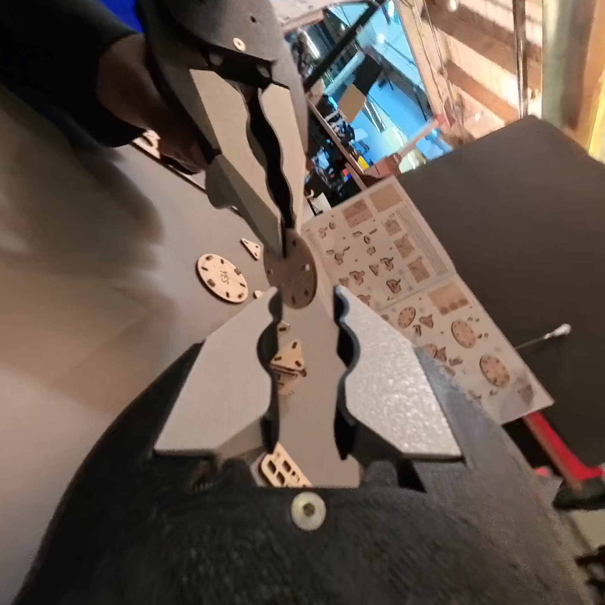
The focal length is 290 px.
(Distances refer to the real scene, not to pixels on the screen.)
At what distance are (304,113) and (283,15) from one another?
1.236 metres

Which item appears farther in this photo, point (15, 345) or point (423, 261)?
point (423, 261)

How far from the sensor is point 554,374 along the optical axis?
319 millimetres

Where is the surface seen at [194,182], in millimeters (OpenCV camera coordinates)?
(-117, -131, 322)

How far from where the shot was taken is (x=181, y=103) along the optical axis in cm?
14.2

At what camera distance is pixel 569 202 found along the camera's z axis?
1.297 feet

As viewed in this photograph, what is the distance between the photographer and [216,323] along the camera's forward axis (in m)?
0.223

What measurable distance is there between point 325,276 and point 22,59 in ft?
1.099

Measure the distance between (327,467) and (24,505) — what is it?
0.579ft

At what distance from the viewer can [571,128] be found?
3.018 m

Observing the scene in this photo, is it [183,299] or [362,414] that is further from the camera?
[183,299]

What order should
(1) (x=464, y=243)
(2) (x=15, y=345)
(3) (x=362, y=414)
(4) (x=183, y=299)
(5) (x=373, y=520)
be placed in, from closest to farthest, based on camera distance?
(5) (x=373, y=520), (3) (x=362, y=414), (2) (x=15, y=345), (4) (x=183, y=299), (1) (x=464, y=243)

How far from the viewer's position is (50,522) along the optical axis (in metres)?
0.100

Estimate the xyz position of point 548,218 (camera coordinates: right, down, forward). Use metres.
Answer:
(0.344, -0.117, 0.395)

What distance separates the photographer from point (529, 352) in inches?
13.18

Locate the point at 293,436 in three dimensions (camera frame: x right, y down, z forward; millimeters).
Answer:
(-6, 101, 211)

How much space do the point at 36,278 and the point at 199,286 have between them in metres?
0.099

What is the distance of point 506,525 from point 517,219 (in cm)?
47.6

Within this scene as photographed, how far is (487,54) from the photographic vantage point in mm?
4489

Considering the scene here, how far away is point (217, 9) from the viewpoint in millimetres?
154

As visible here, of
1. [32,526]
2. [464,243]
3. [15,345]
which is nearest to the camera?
[32,526]

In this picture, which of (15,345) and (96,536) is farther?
(15,345)

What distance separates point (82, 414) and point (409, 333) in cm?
33.7
